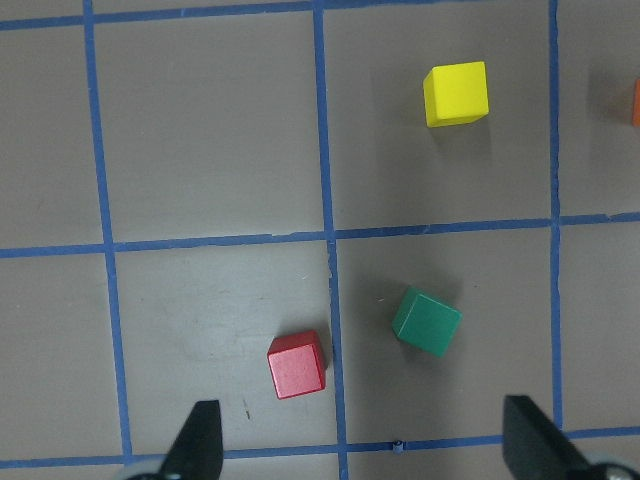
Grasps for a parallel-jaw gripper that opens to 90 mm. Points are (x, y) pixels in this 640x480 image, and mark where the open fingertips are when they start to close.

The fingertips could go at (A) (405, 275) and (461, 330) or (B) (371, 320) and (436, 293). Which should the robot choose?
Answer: A

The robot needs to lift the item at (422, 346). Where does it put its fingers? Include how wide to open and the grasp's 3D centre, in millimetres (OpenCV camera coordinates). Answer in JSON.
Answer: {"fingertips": [[405, 346], [441, 285]], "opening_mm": 73, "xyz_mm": [99, 80, 484]}

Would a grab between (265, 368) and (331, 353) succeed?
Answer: Yes

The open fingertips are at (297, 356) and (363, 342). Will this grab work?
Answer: No

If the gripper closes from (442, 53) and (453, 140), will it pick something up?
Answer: Yes

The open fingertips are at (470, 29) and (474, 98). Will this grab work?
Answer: No

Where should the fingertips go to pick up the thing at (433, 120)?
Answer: [[409, 98], [493, 92]]

